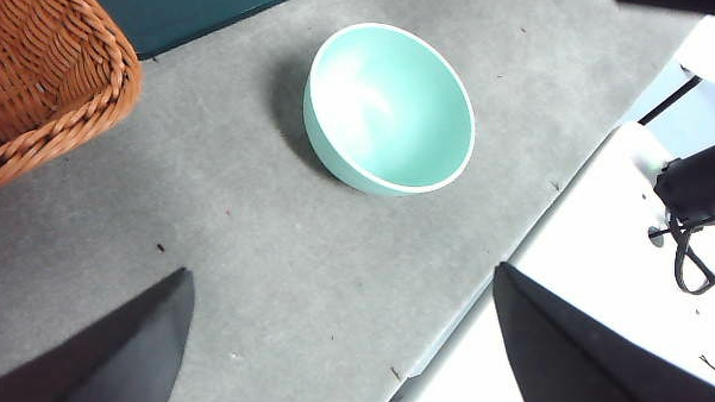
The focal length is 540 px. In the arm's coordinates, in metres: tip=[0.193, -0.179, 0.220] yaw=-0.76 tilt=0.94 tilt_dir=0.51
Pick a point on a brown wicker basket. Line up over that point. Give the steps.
Brown wicker basket: at (49, 71)
Where the gripper would land: (207, 384)
Offset right in the picture ≈ -0.109 m
Offset up in the picture ≈ 0.149 m
Picture right, in the arm's axes = (cos(yaw), sin(yaw)) = (cos(-0.76), sin(-0.76)) = (0.725, -0.689)
Picture up, in the arm's axes = (-sin(yaw), cos(yaw)) = (0.689, 0.725)
Move = offset right × picture right + offset up × picture up = -0.109 × (0.725, -0.689) + 0.149 × (0.689, 0.725) = (0.024, 0.183) m
Target = tip + move = (0.193, -0.179) + (0.024, 0.183) = (0.217, 0.004) m
Length of the move = √(0.024² + 0.183²) = 0.185 m
Lined up to begin with (within 0.02 m)? 0.185 ≥ 0.02, so no
